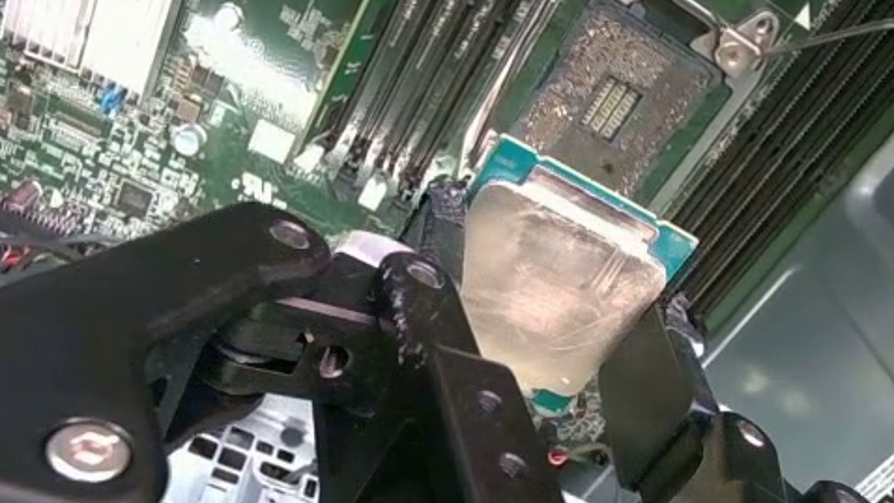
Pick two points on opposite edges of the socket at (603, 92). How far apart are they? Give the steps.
Actual span ≈ 4.8 cm
Opposite edges: (553, 60), (671, 137)
Span in pixels = √((671 − 553)² + (137 − 60)²) = 141 px
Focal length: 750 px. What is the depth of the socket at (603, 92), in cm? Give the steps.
Distance = focal length × actual span / span in pixels = 750 × 4.8 / 141 = 25.5 cm
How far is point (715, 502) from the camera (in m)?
0.10
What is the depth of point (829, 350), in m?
0.24
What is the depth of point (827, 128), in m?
0.25
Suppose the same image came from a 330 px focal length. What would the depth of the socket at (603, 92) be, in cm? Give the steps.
Distance = focal length × actual span / span in pixels = 330 × 4.8 / 141 = 11.2 cm
